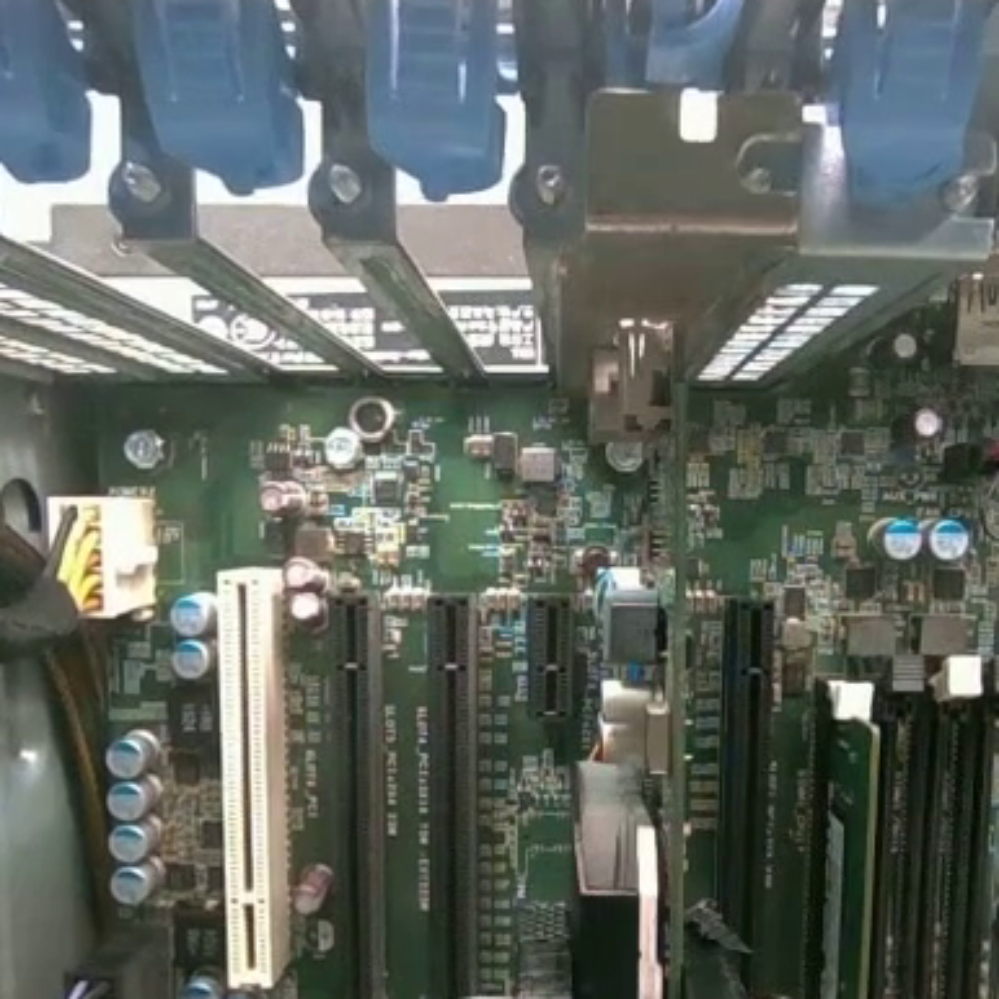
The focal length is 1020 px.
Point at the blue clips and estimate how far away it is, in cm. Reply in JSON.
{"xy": [210, 78], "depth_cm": 8.6}
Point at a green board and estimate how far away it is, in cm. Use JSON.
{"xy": [392, 505], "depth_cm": 21.3}
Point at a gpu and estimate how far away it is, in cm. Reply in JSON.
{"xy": [619, 935], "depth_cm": 12.4}
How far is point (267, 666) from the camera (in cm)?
20.7
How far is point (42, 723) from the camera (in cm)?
20.7
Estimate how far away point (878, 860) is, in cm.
21.5
